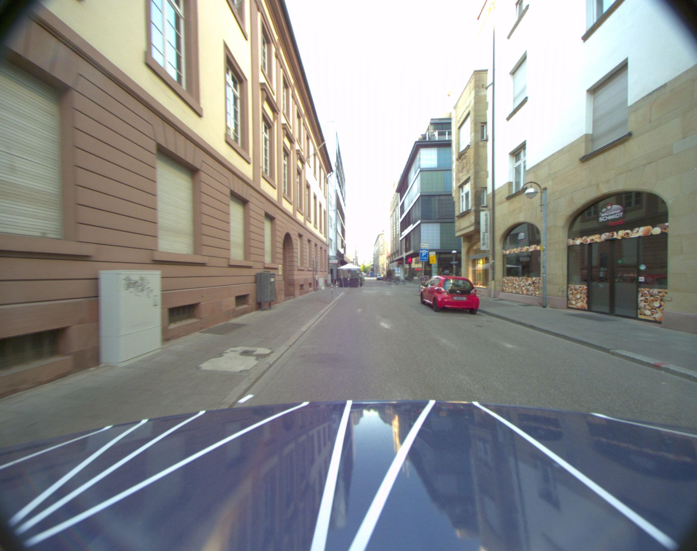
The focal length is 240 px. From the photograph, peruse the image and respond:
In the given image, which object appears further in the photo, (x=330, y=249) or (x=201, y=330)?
(x=330, y=249)

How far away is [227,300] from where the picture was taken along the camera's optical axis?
7.36m

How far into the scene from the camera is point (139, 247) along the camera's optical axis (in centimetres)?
451

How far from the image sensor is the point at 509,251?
12363mm

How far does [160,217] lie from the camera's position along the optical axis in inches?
208

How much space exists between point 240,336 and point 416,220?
29.6 metres

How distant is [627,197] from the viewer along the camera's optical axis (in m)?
6.74

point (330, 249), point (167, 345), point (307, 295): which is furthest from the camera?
point (330, 249)

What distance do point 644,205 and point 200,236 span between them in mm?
13805

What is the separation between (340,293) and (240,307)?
40.2ft

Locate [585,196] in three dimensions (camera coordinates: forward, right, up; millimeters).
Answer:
(7887, 7591, 2636)

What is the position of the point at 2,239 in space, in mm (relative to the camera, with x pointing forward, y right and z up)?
(2960, -4209, 470)

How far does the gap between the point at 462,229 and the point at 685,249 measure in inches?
425

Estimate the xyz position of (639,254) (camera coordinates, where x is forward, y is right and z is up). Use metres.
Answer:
(6.49, 7.69, 0.63)

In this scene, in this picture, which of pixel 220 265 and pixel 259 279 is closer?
pixel 220 265

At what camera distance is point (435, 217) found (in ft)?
96.8

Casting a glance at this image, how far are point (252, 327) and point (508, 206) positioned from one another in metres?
12.7

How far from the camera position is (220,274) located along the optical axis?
708 cm

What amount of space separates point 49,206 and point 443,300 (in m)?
9.90

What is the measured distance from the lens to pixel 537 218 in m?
10.0

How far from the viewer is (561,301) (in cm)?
887

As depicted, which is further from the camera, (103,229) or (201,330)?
(201,330)

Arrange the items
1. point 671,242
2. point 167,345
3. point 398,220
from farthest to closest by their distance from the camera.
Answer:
point 398,220 > point 671,242 > point 167,345
